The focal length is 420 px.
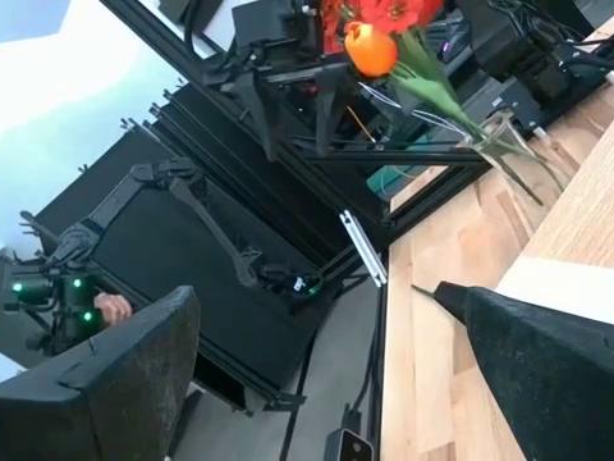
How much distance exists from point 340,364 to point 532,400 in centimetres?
236.5

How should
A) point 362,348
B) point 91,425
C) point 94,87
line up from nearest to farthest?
point 91,425 < point 362,348 < point 94,87

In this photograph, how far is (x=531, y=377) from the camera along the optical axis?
0.268 feet

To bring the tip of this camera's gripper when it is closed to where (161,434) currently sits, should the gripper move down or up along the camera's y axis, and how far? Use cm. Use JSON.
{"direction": "down", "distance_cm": 2.2}

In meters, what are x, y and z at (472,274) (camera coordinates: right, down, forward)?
(0.209, 0.056, 0.526)

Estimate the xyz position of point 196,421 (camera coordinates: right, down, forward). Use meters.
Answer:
(-0.955, 1.650, 3.539)

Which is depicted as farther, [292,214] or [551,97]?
[292,214]

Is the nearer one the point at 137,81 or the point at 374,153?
the point at 374,153

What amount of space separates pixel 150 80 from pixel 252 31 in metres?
3.360

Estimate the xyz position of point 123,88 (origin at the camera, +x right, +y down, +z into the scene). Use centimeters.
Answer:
(-147.0, -113.2, 328.0)

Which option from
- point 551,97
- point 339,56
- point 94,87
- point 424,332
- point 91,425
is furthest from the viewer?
point 94,87

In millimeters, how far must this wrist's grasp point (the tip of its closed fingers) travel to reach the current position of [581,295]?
151

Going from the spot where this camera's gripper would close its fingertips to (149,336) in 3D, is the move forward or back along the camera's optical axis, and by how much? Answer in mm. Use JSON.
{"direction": "back", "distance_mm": 33}

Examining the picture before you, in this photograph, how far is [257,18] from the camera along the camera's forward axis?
13.69 inches

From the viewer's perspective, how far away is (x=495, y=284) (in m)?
0.479

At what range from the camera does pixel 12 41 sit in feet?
10.064

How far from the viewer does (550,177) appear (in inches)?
20.87

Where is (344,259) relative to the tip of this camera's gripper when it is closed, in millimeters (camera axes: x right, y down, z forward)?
(71, 42, 770)

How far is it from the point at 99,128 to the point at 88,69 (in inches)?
18.34

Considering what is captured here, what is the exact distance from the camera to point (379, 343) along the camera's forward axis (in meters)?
0.586

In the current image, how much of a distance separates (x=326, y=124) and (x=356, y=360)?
2.031 m

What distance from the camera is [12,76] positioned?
3094 millimetres

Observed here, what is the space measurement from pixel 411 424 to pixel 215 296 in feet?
7.357

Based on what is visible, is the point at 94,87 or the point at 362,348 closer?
the point at 362,348

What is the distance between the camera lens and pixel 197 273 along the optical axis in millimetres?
2537

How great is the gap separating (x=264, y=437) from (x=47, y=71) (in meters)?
3.114

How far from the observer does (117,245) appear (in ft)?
7.622
